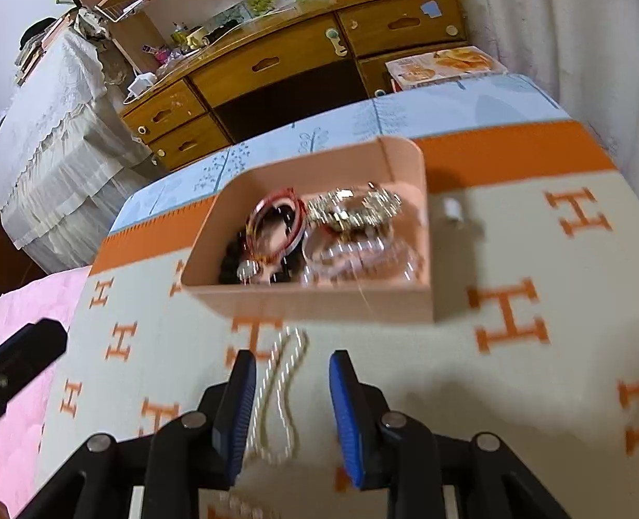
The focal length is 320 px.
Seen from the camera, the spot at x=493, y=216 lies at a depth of 0.207 m.
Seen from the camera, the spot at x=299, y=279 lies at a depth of 0.233 m.
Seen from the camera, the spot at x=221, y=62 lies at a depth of 0.798 m.
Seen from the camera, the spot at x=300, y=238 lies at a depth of 0.239 m.
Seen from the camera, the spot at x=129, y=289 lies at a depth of 0.327 m.
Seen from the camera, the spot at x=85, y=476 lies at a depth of 0.044 m.
